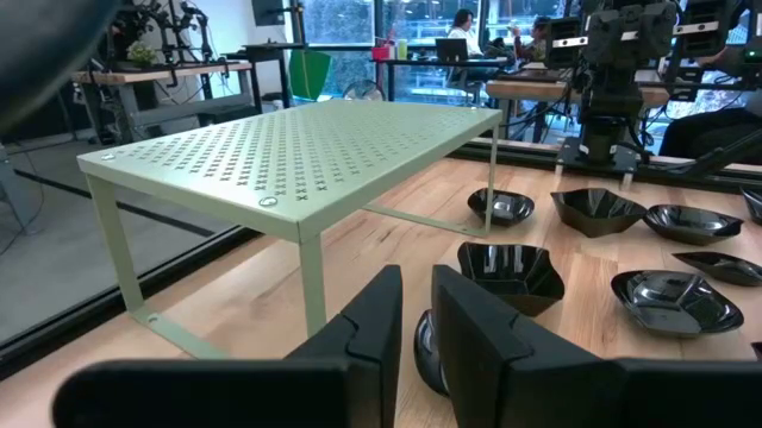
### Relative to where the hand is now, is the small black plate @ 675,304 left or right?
Right!

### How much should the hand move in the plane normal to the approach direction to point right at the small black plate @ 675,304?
It's 0.237 meters to the right and 0.125 meters down.

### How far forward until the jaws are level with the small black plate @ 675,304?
Something like 0.183 meters.

